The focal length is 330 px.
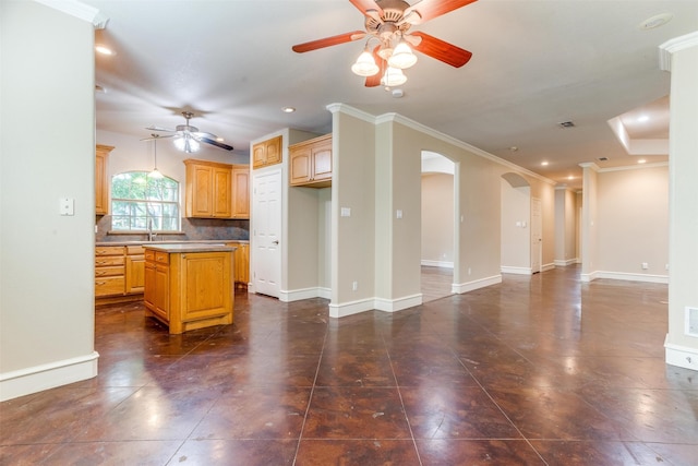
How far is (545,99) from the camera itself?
3838mm

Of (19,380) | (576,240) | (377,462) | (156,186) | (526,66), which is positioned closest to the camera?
(377,462)

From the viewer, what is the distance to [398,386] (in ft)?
7.60

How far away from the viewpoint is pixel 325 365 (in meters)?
2.69

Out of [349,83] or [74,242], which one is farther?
[349,83]

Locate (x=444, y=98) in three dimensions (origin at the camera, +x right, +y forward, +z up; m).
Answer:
(1.09, 3.82, 1.54)

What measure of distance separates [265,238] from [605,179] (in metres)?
7.93

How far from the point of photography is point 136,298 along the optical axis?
5230 mm

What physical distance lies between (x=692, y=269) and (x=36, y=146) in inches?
191

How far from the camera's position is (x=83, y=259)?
237 centimetres

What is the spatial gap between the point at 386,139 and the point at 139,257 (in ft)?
13.5

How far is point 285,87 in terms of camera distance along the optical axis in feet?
11.8

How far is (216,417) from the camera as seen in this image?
75.5 inches

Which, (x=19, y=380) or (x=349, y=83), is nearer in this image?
(x=19, y=380)

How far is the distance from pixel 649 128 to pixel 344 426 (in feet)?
23.0

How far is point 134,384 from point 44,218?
1267 mm

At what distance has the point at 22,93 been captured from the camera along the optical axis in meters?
2.13

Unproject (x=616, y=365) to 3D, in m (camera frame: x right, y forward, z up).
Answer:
(2.18, 2.71, -1.07)

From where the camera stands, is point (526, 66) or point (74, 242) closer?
point (74, 242)

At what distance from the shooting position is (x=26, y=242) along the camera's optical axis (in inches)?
84.5

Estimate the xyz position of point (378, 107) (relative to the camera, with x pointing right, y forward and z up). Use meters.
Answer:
(0.37, 4.16, 1.56)

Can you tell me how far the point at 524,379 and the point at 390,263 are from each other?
2228mm

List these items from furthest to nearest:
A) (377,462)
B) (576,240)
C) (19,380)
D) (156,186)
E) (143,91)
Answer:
(576,240), (156,186), (143,91), (19,380), (377,462)
